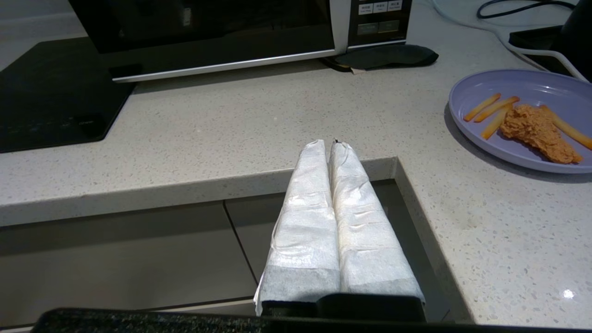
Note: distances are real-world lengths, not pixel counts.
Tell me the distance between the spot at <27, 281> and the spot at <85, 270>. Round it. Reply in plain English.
About 0.11 m, straight-line.
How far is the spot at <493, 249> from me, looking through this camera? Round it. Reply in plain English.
Close to 0.26 m.
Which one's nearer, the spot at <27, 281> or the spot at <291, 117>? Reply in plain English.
The spot at <291, 117>.
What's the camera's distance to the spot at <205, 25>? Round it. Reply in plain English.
0.44 m, roughly.
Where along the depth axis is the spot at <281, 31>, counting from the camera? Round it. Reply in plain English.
0.45 m, roughly.
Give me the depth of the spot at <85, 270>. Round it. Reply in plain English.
Maybe 0.48 m.
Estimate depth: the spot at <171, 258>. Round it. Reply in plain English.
Looks like 0.48 m.
